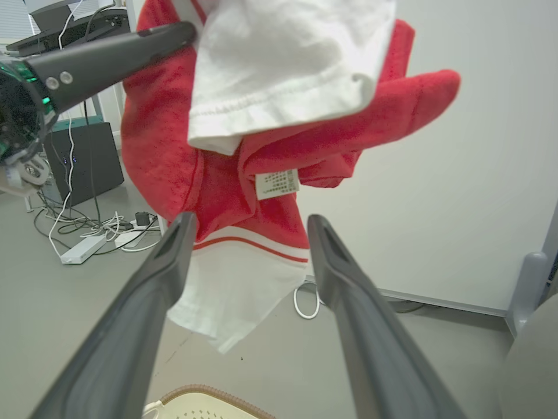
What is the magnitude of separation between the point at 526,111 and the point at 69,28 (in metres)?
1.356

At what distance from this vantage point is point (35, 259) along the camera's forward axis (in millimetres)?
1141

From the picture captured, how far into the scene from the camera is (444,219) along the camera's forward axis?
2.196 ft

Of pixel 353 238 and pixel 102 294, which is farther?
pixel 102 294

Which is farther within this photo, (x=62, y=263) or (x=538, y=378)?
(x=62, y=263)

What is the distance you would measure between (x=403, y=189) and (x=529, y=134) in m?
0.241

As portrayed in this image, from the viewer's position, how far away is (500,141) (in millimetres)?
576

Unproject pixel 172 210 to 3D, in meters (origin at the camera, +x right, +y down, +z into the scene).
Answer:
(-0.058, 0.001, 0.151)

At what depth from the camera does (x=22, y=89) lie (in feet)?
0.316

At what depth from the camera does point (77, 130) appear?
168.0cm

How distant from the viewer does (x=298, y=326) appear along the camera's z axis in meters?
0.778

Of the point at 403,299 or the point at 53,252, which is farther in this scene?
the point at 53,252

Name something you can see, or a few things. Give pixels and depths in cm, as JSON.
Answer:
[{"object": "clothing", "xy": [244, 145], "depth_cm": 12.1}, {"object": "power strip", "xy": [85, 248], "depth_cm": 115.3}]

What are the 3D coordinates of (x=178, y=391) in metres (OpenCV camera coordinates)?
(-0.166, 0.299, 0.448)

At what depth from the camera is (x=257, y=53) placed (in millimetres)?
107

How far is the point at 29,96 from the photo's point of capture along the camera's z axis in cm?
9.8

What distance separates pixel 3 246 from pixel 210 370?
54.04 inches

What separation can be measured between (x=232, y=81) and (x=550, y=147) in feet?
2.255
